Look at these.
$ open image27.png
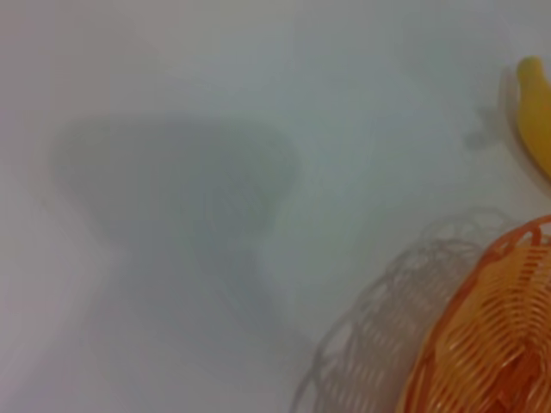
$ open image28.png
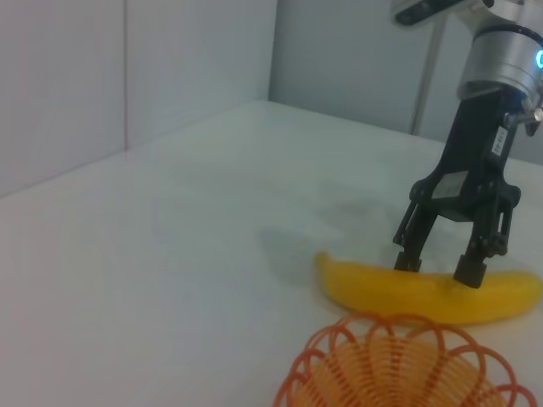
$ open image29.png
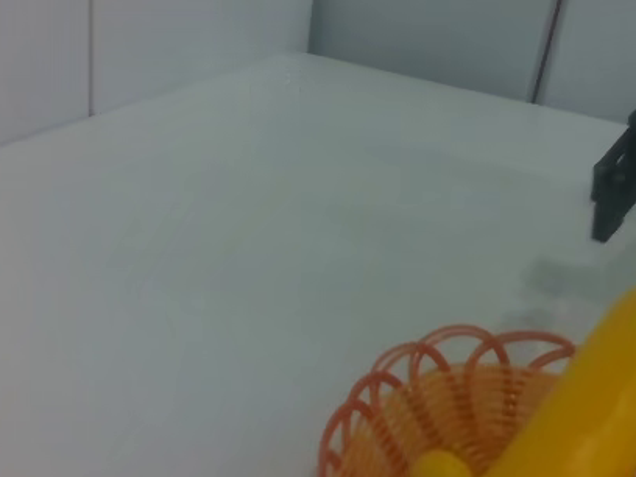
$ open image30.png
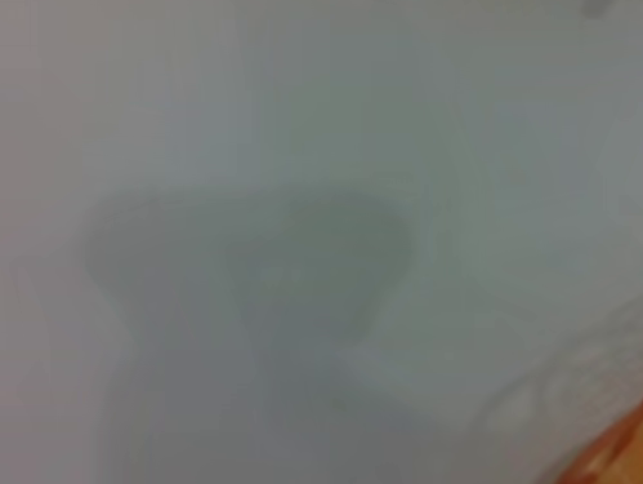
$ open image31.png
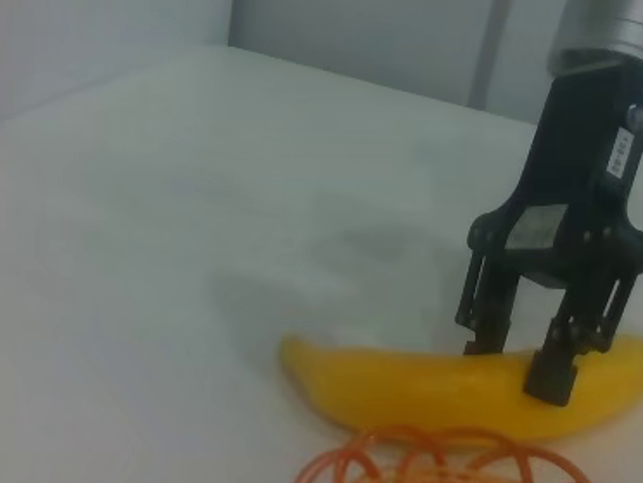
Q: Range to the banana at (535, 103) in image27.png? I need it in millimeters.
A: 307 millimeters.
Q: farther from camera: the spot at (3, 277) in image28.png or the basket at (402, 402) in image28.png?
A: The spot at (3, 277) in image28.png.
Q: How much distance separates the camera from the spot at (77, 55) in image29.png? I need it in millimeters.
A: 664 millimeters.
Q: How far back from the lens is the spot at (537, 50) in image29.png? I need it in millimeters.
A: 913 millimeters.
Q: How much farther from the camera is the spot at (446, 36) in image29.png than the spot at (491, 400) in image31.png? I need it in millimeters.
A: 494 millimeters.
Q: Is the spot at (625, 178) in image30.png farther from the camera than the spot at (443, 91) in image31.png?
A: No.
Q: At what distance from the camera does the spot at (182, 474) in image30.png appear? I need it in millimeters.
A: 242 millimeters.
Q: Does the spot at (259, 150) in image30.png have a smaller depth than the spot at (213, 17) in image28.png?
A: Yes.
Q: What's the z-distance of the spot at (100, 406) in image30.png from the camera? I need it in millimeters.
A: 252 millimeters.
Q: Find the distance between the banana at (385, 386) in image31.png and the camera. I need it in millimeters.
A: 450 millimeters.
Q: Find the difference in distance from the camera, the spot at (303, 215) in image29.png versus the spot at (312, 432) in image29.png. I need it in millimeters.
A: 205 millimeters.
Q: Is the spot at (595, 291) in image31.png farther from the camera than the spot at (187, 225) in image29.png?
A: No.
